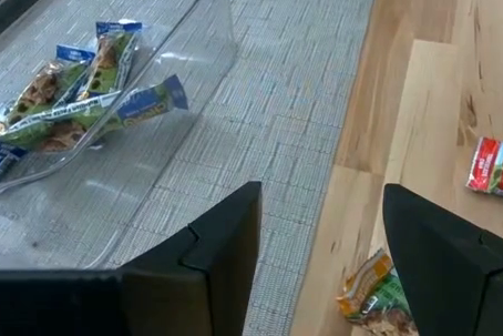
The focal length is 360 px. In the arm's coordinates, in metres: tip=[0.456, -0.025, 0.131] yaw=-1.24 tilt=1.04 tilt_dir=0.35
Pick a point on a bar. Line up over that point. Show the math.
Bar: pixel (378, 294)
Spot straight below the gripper: (326, 309)
Error right in the image ~ 0.028 m
Error up in the image ~ 0.003 m
Image right, in the arm's axes = (cos(yaw), sin(yaw)) = (cos(-1.24), sin(-1.24)) = (0.325, -0.946)
Image up, in the arm's axes = (-sin(yaw), cos(yaw)) = (0.946, 0.325)
Move = error right * image right + error up * image up = 0.028 * (0.325, -0.946) + 0.003 * (0.946, 0.325) = (0.012, -0.026) m
New position = tip + move = (0.456, -0.025) + (0.012, -0.026) = (0.468, -0.051) m
Length of the move = sqrt(0.012**2 + (-0.026)**2) = 0.029 m
Lined up already (within 0.02 m)? 0.029 >= 0.02, so no
